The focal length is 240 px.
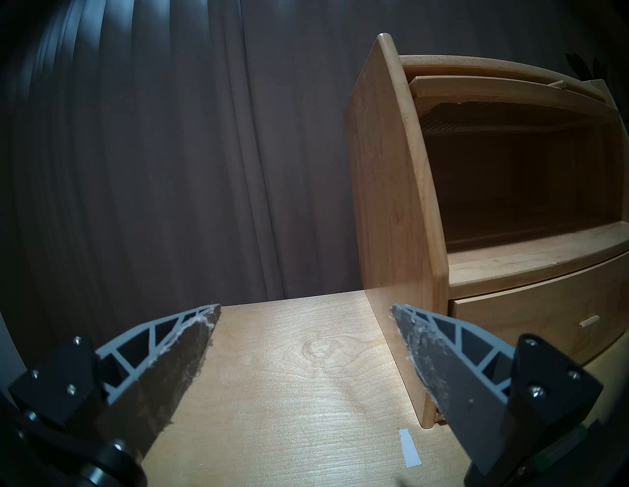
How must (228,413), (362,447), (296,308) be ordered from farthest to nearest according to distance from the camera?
(296,308) > (228,413) > (362,447)

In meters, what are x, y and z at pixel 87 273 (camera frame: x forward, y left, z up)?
(1.158, 1.273, -0.178)

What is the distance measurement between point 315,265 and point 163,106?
101.3 centimetres

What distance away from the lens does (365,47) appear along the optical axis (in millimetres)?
923

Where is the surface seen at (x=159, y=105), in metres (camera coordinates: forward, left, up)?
(0.968, 0.691, 0.626)

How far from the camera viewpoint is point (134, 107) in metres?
0.97

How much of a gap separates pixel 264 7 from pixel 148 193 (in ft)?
3.30

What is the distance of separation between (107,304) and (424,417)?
161.3 centimetres

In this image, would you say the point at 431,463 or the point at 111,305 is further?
the point at 111,305

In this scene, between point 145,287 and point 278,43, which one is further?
point 145,287

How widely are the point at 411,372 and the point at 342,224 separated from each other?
0.84m

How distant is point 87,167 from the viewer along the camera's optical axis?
1032 mm

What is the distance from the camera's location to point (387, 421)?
0.789 feet

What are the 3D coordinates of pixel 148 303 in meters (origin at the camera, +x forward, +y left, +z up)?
(1.175, 0.861, -0.326)

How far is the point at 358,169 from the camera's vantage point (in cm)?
40.5

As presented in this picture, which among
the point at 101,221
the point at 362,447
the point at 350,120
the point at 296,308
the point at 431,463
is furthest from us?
the point at 101,221

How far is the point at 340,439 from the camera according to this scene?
0.751 ft

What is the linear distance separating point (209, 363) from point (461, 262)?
39.4 cm

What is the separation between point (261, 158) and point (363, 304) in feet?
2.60

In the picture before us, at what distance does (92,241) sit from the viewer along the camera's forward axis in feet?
3.65

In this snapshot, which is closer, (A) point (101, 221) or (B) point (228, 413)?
(B) point (228, 413)

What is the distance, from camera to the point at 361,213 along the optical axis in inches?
16.95

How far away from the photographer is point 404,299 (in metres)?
0.25
